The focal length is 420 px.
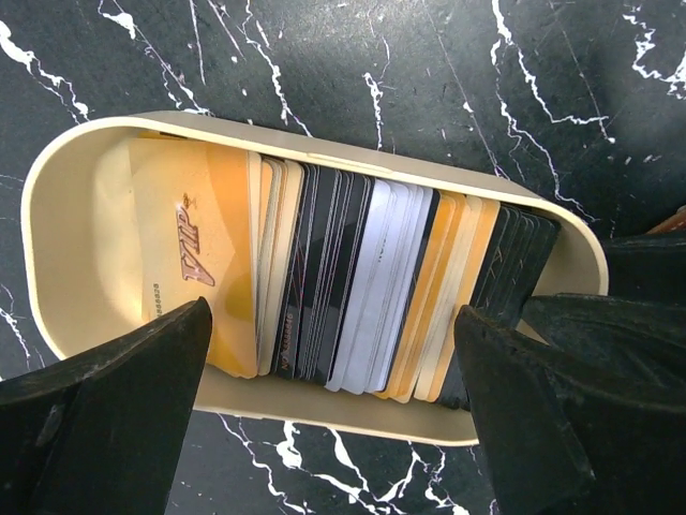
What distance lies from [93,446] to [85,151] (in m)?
0.10

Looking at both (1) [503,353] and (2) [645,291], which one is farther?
(2) [645,291]

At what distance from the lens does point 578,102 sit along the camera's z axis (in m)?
0.16

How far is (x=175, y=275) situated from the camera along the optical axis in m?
0.15

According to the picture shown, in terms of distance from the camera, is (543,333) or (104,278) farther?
(104,278)

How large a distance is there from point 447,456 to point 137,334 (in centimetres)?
18.5

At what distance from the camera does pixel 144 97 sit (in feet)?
0.50

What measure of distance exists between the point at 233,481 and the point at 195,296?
0.14 meters

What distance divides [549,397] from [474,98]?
11.3cm

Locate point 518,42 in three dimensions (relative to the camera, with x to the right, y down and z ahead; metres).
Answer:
(0.065, -0.077, 0.147)

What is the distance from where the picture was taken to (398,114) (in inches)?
6.17

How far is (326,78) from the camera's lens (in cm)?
15.2

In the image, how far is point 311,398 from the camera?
16.9 cm

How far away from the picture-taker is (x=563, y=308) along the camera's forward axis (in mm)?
132

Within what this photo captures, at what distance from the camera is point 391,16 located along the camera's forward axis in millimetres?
144

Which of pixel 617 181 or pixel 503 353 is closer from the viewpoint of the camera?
pixel 503 353

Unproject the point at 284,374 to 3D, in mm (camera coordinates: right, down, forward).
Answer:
(-20, 45, 165)
